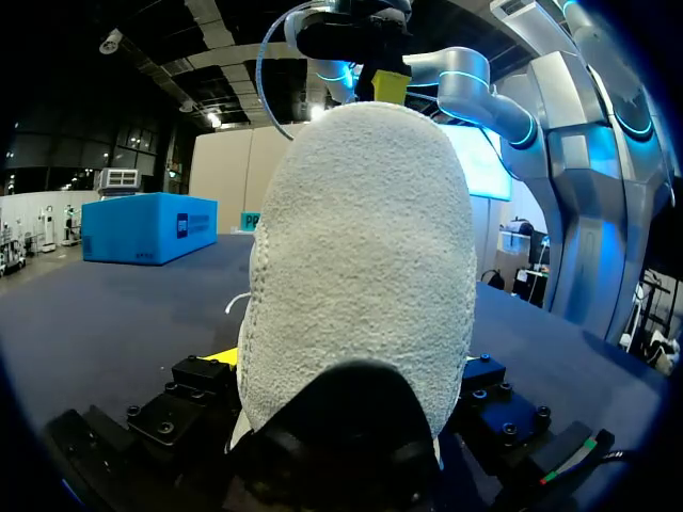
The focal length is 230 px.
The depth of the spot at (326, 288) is 0.047 m.
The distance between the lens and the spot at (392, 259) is 0.047 m.
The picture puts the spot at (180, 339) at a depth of 0.143 m.
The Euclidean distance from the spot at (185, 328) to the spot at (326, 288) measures 0.185 m.
